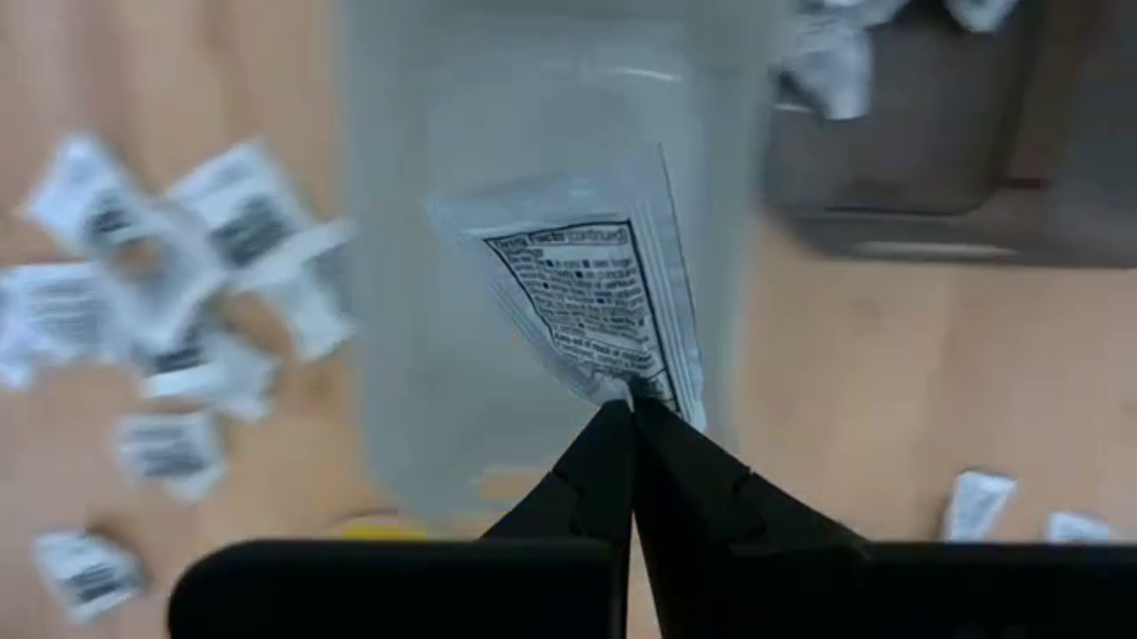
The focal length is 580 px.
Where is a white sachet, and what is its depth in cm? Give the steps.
Location: (155, 260)
Endpoints: (47, 175), (195, 313)
Size in pixels = √((195 - 47)² + (313 - 175)²) = 202 px
True size ≈ 8.8 cm
Depth = focal length × true size / size in pixels = 580 × 8.8 / 202 = 25.3 cm
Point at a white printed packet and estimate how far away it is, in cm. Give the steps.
Location: (93, 574)
Endpoints: (71, 532), (111, 607)
Size in pixels = √((111 - 71)² + (607 - 532)²) = 85 px
True size ≈ 4.7 cm
Depth = focal length × true size / size in pixels = 580 × 4.7 / 85 = 32.1 cm
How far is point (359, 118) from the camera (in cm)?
25.1
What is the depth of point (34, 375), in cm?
27.9
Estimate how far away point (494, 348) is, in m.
0.28
